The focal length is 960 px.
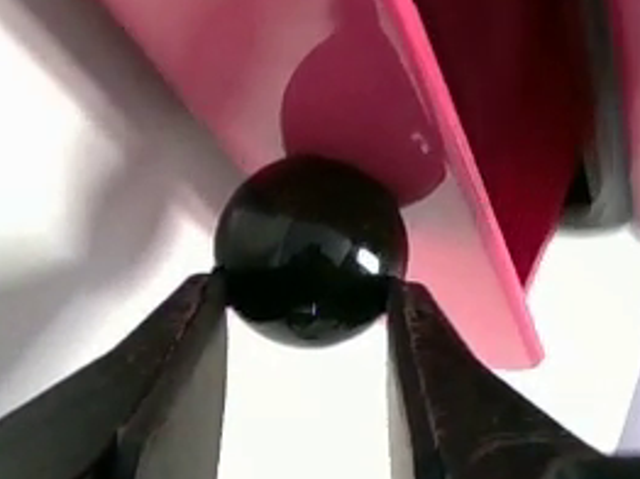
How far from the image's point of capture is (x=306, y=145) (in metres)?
0.15

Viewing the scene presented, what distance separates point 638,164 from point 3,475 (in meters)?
0.14

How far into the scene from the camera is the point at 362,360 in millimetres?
273

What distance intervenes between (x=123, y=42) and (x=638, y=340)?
70.9 cm

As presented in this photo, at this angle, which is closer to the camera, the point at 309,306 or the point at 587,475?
the point at 587,475

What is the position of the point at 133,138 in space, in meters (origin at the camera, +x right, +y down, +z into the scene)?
(-0.031, -0.017, 0.161)

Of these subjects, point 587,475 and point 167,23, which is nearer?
point 587,475

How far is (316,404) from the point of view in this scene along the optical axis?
0.25m

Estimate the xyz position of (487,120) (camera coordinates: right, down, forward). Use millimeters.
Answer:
(35, -25, 197)

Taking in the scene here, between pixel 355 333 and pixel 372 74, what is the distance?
0.05 metres

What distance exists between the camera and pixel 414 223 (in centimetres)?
16.2

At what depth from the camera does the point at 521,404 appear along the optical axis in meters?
0.10

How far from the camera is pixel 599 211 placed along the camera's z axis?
0.21 metres

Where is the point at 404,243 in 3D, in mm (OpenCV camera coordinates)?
(14, 0, 154)

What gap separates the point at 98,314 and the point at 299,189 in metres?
0.04

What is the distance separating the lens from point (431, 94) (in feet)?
0.41

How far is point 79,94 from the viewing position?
0.15 metres

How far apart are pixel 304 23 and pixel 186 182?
64 millimetres

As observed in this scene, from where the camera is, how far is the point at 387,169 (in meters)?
0.15

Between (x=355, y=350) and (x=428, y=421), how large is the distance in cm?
17.8
